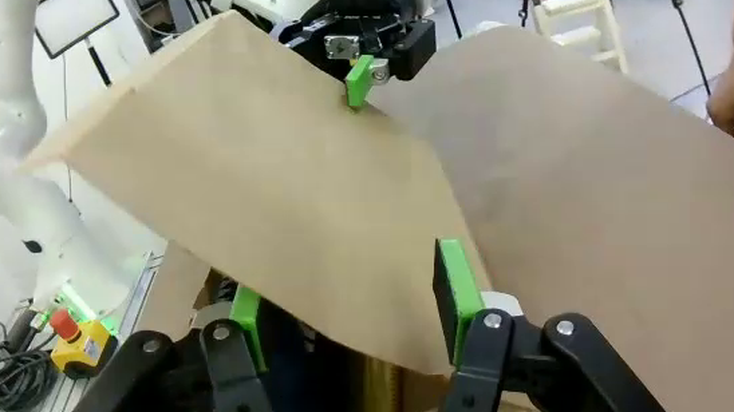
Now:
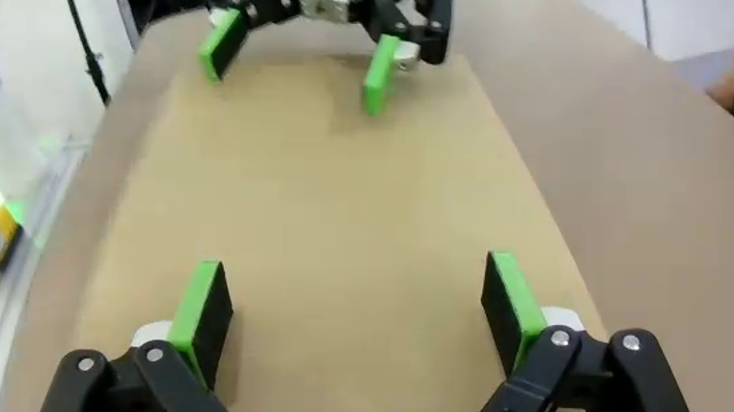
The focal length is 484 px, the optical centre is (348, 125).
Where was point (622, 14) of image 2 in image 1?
[666, 35]
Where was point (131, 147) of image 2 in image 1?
[196, 259]
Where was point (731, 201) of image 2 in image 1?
[717, 215]
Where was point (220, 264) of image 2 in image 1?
hidden
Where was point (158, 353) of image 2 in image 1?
on the gripper
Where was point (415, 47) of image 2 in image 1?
moved
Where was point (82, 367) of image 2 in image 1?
on the gripper
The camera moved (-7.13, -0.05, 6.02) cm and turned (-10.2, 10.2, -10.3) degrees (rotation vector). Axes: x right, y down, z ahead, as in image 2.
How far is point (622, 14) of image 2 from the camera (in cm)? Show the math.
In image 1: (666, 35)
Lens distortion: too large to triangulate
Depth ≈ 249.2 cm
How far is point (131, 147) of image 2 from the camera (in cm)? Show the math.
In image 1: (196, 259)
Lens distortion: too large to triangulate
Depth ≈ 43.1 cm
